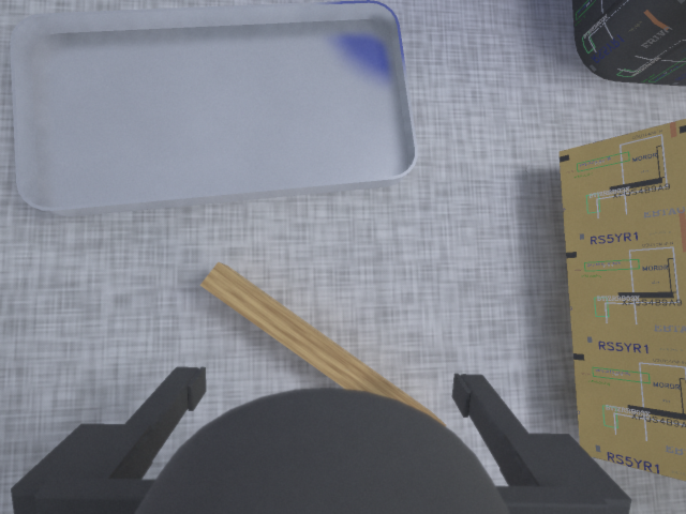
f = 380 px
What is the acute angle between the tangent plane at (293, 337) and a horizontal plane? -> 0 deg
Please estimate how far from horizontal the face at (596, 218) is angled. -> 53 deg
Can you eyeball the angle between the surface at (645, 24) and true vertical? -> 0 deg
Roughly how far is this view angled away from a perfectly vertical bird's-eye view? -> 8 deg
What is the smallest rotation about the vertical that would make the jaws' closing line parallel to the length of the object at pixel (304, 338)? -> 34 deg
